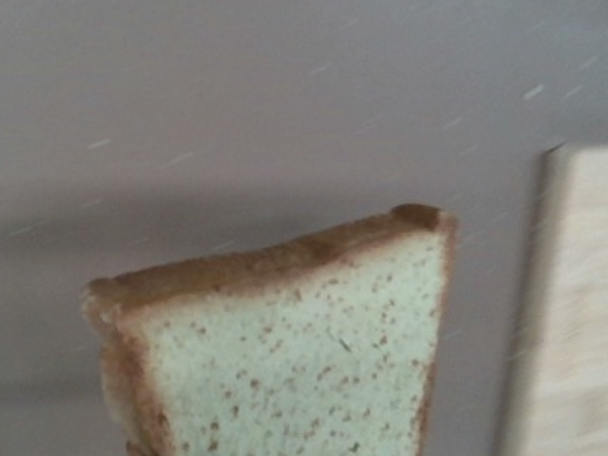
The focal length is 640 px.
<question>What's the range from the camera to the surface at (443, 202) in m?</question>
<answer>0.391 metres</answer>
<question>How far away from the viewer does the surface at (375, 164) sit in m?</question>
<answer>0.367 metres</answer>
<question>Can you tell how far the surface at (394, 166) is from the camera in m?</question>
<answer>0.372 metres</answer>
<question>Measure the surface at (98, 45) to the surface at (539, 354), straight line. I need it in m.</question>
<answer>0.332 metres</answer>
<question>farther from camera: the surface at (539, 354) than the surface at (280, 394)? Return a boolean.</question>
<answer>true</answer>
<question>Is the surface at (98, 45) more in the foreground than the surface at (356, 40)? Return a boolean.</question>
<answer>true</answer>
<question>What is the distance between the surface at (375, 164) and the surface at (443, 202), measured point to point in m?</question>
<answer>0.052 metres</answer>
